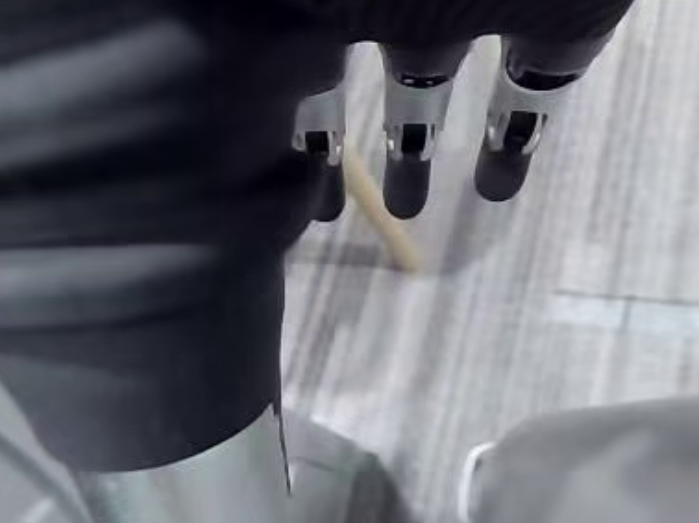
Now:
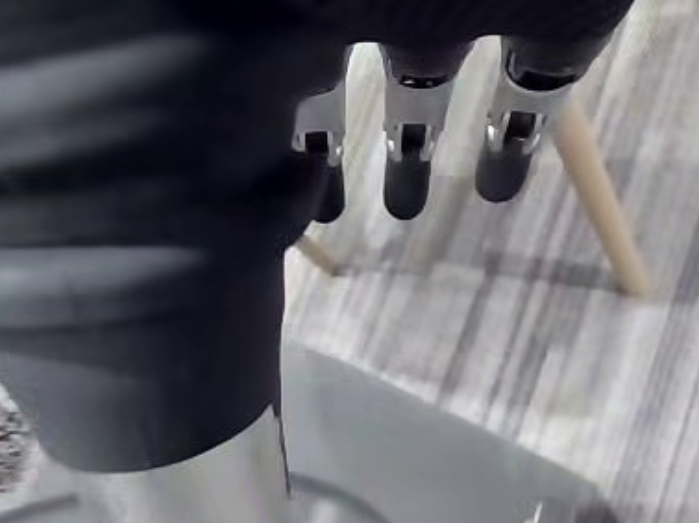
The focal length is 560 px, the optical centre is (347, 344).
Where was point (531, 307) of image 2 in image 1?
[322, 290]
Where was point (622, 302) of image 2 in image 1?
[398, 278]
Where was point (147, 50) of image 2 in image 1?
on the gripper
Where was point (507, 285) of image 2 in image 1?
[301, 270]
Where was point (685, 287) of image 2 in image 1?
[450, 260]
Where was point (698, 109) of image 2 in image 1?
[457, 103]
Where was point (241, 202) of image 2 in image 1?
on the gripper
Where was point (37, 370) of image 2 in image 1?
on the gripper
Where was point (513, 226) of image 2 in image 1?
hidden
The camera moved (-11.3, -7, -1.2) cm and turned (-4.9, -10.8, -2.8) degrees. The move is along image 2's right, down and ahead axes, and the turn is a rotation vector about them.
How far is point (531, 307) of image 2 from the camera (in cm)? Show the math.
In image 1: (322, 290)
Lens distortion: small
Corrected for the turn = (322, 290) rotated by (4.9, 10.8, 2.8) degrees = (432, 242)
Shift in x = 432 - 531 = -99 px
Pixels from centre = 432 - 347 = 85 px
Depth = (focal length * move right - pixels from centre * move ahead) / shift = (560 * (-11.3) - 85 * (-1.2)) / (-99) = (-6328 - (-102)) / (-99) = -6226 / (-99) = 62.9 cm
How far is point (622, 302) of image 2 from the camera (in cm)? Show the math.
In image 1: (398, 278)
Lens distortion: small
Corrected for the turn = (398, 278) rotated by (4.9, 10.8, 2.8) degrees = (514, 231)
Shift in x = 514 - 622 = -108 px
Pixels from centre = 514 - 347 = 167 px
Depth = (focal length * move right - pixels from centre * move ahead) / shift = (560 * (-11.3) - 167 * (-1.2)) / (-108) = (-6328 - (-200.4)) / (-108) = -6127.6 / (-108) = 56.7 cm
